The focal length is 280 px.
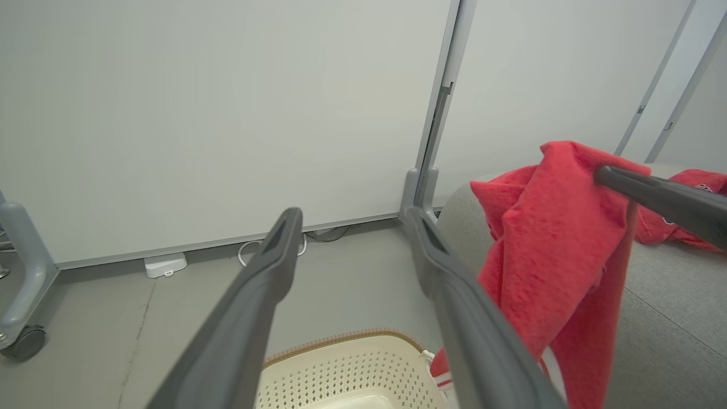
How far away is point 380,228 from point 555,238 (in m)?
0.852

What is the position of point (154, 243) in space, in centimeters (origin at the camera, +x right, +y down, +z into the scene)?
(-51.8, 11.5, 67.1)

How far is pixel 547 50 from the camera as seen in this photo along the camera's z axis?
84.6 cm

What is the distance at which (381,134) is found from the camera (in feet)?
2.550

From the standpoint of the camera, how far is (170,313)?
0.616m

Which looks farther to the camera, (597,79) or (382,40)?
(597,79)

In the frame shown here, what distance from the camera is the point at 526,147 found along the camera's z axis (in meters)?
1.042

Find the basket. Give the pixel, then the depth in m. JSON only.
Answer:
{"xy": [346, 364], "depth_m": 0.467}

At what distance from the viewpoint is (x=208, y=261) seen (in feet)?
2.534

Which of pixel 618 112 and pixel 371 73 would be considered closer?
pixel 371 73

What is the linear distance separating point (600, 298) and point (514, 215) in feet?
0.277

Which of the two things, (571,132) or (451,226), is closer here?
(451,226)

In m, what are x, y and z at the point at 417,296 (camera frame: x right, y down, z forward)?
(0.144, 0.267, 0.741)

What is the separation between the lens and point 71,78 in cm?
46.4

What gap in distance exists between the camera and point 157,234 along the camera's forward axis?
66.3 cm

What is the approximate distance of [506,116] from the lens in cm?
92.4

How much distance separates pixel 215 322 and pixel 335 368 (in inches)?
18.93

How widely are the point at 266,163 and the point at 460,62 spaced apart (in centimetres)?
58.9
